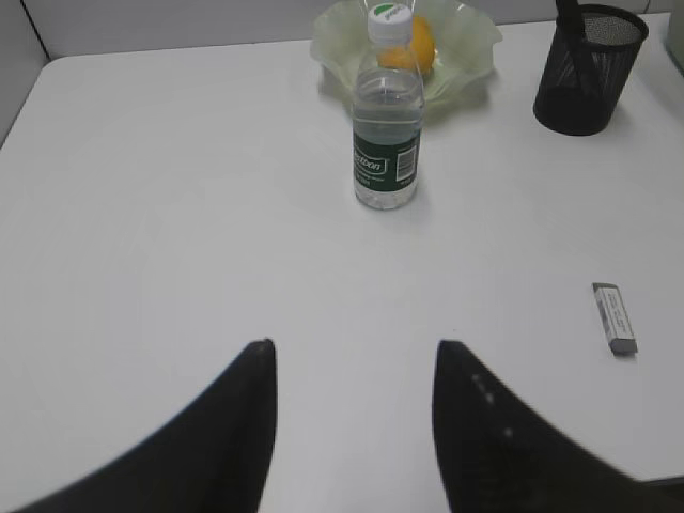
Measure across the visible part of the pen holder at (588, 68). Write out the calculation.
Actual size ~ 7.4 cm
Edges: (548, 56), (624, 82)
Size in pixels = sqrt((624 - 548)**2 + (82 - 56)**2) = 80 px
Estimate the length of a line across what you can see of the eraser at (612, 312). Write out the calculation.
Actual size ~ 5.7 cm
Edges: (604, 283), (626, 355)
Size in pixels = sqrt((626 - 604)**2 + (355 - 283)**2) = 75 px
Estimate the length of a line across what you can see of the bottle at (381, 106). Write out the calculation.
Actual size ~ 5.5 cm
Edges: (353, 106), (423, 106)
Size in pixels = 423 - 353 = 70 px
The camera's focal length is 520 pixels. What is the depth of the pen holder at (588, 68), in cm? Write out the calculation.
Distance from the camera = focal length * actual size / size in pixels = 520 * 7.4 / 80 = 48.1 cm
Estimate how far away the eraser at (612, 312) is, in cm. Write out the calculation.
Distance from the camera = focal length * actual size / size in pixels = 520 * 5.7 / 75 = 39.5 cm
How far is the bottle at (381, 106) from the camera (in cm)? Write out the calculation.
Distance from the camera = focal length * actual size / size in pixels = 520 * 5.5 / 70 = 40.9 cm
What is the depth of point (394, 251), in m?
0.449
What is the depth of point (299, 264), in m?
0.442
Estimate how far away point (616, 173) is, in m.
0.508
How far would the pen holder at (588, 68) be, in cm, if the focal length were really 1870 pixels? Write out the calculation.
Distance from the camera = focal length * actual size / size in pixels = 1870 * 7.4 / 80 = 173.0 cm
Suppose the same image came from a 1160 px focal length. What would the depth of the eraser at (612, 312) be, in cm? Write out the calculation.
Distance from the camera = focal length * actual size / size in pixels = 1160 * 5.7 / 75 = 88.2 cm
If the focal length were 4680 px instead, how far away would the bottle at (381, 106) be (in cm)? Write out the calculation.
Distance from the camera = focal length * actual size / size in pixels = 4680 * 5.5 / 70 = 367.7 cm
